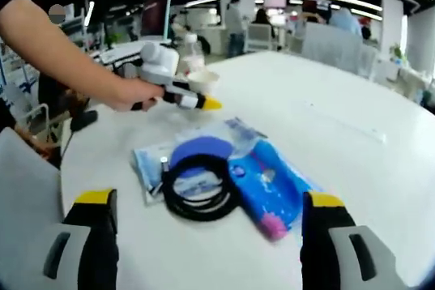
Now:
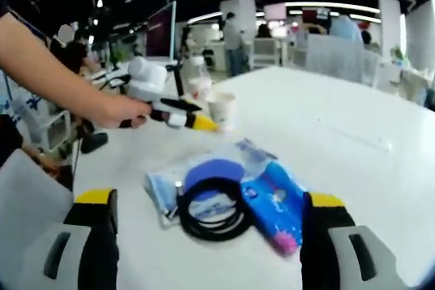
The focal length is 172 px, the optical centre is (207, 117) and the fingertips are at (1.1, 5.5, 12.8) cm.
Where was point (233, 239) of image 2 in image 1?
[218, 220]
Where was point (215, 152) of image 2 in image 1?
[204, 129]
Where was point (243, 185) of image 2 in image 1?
[230, 162]
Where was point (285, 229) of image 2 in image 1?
[273, 211]
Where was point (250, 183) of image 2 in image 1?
[238, 161]
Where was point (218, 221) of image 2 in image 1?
[203, 199]
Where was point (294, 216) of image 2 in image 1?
[284, 198]
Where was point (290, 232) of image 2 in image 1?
[278, 214]
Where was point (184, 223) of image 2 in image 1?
[167, 201]
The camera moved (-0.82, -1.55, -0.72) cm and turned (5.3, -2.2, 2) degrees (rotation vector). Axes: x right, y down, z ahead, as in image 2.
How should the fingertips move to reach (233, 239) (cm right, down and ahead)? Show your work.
Same point in image 1: (218, 220)
Lens distortion: too large to triangulate
Estimated depth ≈ 18.2 cm
Right of the camera ≈ 3.4 cm
Down from the camera ≈ 16.1 cm
From the fingertips = (right, down, depth) - fingertips = (3.4, 16.1, 18.2) - (1.1, 5.5, 12.8) = (2.3, 10.6, 5.4) cm
Is that point where the fingertips would close? no
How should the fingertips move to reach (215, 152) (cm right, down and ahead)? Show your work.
Same point in image 1: (204, 129)
Lens distortion: small
Without the rotation = (204, 129) rotated by (-5.3, 2.2, -2) degrees = (211, 145)
Disparity in y = 145 - 152 = -7 px, too small to triangulate
Estimated depth ≈ 34.0 cm
Right of the camera ≈ 1.8 cm
Down from the camera ≈ 7.1 cm
From the fingertips = (right, down, depth) - fingertips = (1.8, 7.1, 34.0) - (1.1, 5.5, 12.8) = (0.7, 1.6, 21.2) cm
Is that point where the fingertips would close? no
